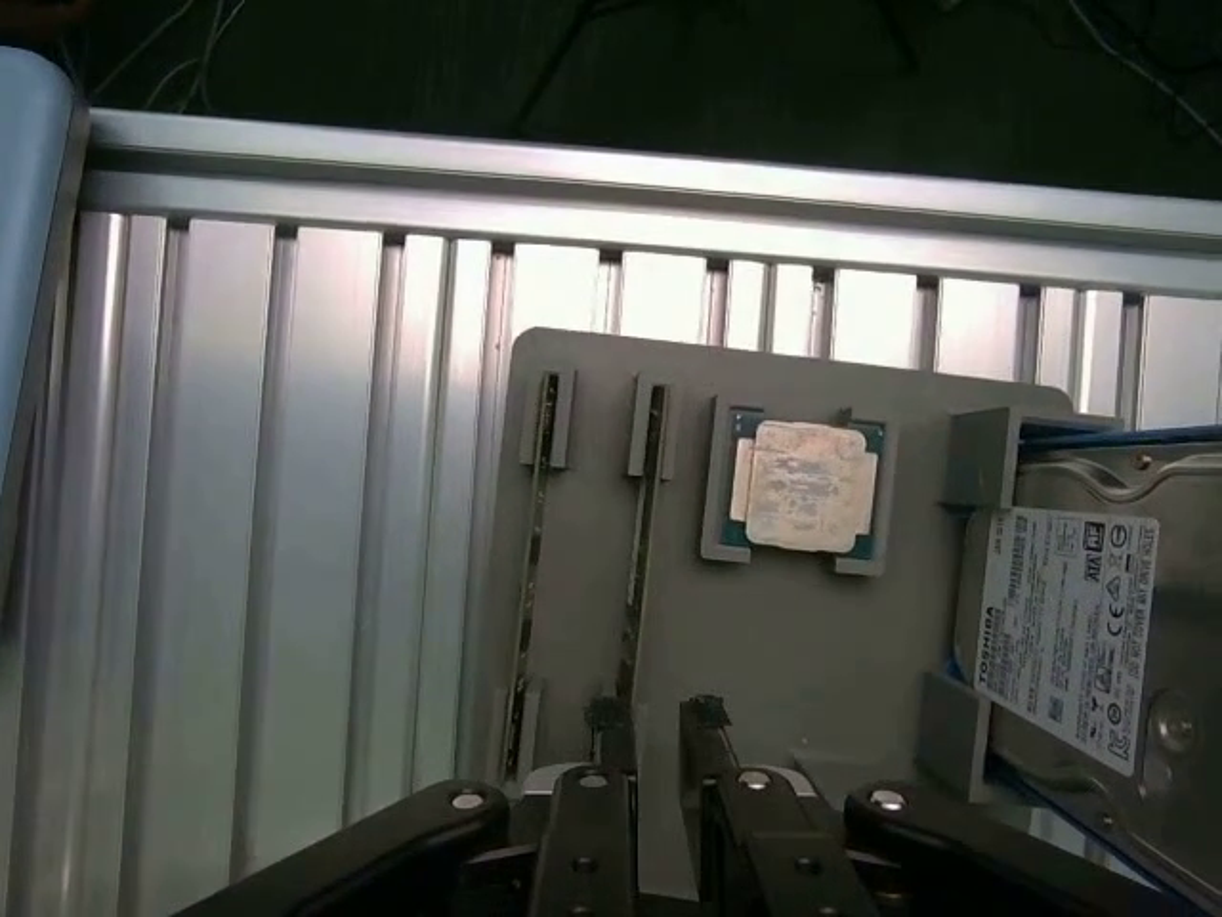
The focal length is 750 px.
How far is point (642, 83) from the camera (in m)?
1.11
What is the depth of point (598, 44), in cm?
111.7
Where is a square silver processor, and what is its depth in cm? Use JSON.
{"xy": [800, 488], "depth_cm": 25.8}
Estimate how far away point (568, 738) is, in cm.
26.5
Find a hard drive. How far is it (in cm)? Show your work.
Position in the image: (1081, 631)
Endpoints: (1088, 438), (1088, 830)
Size in the image = 830 - 438 = 392 px
True size ≈ 10.5 cm
Distance from the camera = focal length × true size / size in the image = 750 × 10.5 / 392 = 20.1 cm
